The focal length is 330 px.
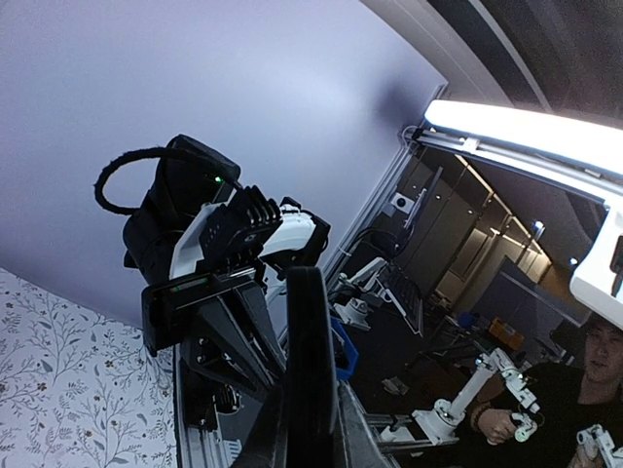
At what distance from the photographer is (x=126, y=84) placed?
0.556 meters

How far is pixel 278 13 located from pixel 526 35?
200.4 centimetres

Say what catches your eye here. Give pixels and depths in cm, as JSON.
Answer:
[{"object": "case", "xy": [352, 361], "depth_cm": 98.5}]

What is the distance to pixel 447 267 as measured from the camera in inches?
185.72

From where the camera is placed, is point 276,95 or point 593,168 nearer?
point 593,168

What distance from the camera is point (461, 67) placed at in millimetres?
2272

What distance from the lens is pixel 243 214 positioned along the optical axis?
6.85 inches

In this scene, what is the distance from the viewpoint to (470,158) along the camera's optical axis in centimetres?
59.7

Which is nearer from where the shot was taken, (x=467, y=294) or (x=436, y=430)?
(x=436, y=430)

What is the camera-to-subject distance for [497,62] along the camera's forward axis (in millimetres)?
2127

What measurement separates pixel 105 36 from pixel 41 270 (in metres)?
0.546

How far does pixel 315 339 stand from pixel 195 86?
65.7 cm

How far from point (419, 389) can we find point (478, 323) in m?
1.098

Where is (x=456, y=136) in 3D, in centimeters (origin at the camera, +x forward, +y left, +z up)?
(62.6, -30.7, 19.2)

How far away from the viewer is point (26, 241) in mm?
577

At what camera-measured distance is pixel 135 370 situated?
579 mm

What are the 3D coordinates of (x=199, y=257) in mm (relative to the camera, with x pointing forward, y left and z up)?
(216, 74, -19)

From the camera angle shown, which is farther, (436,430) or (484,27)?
(484,27)
